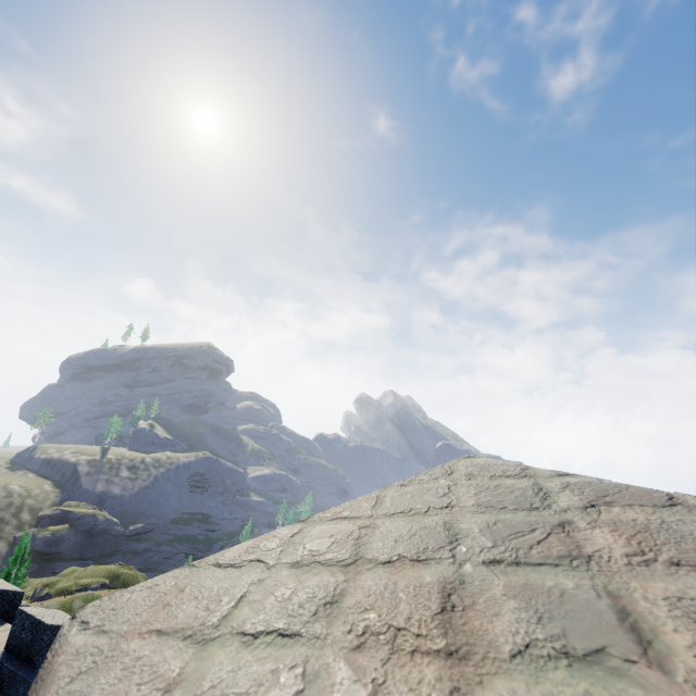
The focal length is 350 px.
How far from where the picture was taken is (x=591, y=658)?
0.46 m

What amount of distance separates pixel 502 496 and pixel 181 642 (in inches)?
32.8

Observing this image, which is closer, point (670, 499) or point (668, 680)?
point (668, 680)

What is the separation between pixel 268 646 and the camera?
1.95 feet

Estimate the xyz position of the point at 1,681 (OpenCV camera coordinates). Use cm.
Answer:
(-856, 824, 860)

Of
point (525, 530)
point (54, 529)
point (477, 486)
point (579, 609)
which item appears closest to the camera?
point (579, 609)

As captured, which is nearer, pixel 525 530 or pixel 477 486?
pixel 525 530

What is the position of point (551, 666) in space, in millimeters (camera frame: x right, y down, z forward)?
(271, 423, 463)

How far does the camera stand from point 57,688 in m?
0.59

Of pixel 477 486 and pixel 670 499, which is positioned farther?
pixel 477 486

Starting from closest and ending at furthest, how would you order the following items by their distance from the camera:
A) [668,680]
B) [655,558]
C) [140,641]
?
[668,680] < [655,558] < [140,641]

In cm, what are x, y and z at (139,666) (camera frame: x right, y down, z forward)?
(-36, 55, 61)

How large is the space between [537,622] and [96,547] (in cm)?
10829

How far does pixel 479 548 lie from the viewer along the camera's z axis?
76 cm

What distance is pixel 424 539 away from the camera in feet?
2.74

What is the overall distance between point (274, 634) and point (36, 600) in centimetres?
7258

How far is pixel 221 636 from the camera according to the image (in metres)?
0.64

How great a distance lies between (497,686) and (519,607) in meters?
0.15

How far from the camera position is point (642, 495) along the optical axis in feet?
2.78

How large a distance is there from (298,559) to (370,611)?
0.28 meters

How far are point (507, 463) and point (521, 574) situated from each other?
0.63 metres

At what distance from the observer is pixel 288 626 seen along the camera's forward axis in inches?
24.8

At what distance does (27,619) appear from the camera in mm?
9195
